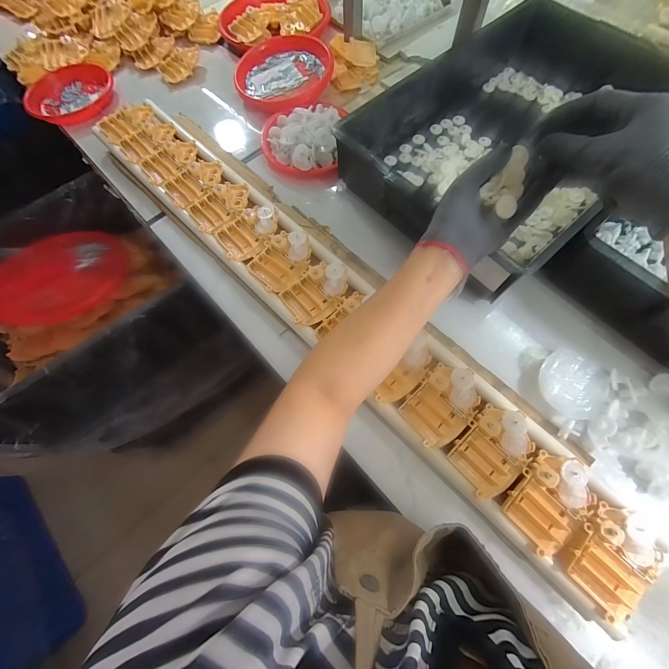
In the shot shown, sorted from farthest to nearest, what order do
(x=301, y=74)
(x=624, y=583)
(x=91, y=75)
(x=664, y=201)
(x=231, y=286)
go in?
(x=91, y=75) → (x=301, y=74) → (x=231, y=286) → (x=624, y=583) → (x=664, y=201)

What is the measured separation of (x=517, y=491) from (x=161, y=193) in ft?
2.200

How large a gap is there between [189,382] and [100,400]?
0.642 feet

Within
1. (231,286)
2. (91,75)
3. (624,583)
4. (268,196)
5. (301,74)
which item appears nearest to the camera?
(624,583)

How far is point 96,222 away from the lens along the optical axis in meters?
0.746

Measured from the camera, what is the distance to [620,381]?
15.39 inches

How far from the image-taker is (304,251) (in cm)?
45.0

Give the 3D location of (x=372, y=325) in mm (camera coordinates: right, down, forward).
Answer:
(37, -8, 292)

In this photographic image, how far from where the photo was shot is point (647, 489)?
0.353 meters

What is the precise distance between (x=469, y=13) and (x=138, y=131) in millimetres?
614

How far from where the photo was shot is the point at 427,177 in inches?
21.03

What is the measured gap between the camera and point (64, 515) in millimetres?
898

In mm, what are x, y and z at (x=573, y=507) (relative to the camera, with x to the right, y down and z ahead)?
(255, 185, 324)

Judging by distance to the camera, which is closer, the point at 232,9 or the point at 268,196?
the point at 268,196

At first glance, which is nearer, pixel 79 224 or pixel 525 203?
pixel 525 203

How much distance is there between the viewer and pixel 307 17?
2.317ft

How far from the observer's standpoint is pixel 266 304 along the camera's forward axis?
1.445 feet

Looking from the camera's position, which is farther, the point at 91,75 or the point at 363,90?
the point at 91,75

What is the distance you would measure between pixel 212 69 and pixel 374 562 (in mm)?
982

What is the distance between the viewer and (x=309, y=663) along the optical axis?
14.3cm

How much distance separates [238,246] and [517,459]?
0.465 m

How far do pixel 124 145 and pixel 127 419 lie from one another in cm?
60.5

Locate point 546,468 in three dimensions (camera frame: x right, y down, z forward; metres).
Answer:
(0.232, 0.146, 0.332)
